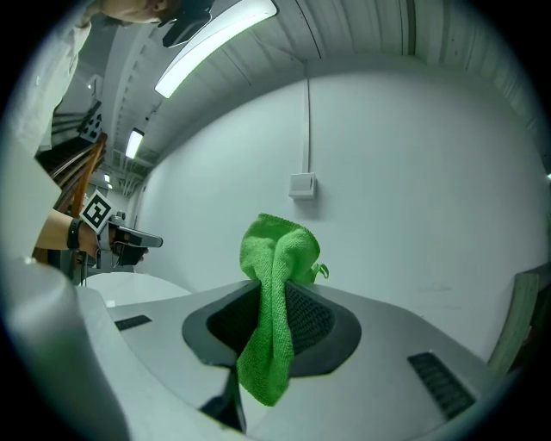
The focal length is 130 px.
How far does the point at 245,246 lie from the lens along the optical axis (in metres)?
0.127

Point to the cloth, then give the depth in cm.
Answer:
(273, 301), 9.8 cm

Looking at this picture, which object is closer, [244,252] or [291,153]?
[244,252]

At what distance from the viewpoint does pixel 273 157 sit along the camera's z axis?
57.5 centimetres

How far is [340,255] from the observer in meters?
0.371

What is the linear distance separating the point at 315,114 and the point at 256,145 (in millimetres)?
342

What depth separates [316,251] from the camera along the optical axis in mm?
121

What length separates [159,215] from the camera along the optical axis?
3.811 ft

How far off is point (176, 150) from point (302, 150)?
1.878 m

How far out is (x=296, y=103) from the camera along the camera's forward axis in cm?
59.4

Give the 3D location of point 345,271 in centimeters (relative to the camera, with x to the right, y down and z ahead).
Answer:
(21.2, 16.2, 35.3)

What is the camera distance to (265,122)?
0.664 m

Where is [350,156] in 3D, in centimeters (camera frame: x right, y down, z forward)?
(27.5, -22.9, 41.5)

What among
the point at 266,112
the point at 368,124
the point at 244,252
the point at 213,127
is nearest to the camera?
the point at 244,252

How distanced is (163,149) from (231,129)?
8.170 ft

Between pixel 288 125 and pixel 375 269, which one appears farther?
pixel 288 125

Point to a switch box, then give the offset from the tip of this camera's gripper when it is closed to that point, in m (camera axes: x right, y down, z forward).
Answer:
(301, 184), offset (0.096, -0.169, 0.330)

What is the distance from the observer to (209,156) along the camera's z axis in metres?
0.866

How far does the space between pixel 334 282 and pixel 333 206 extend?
24.3 cm
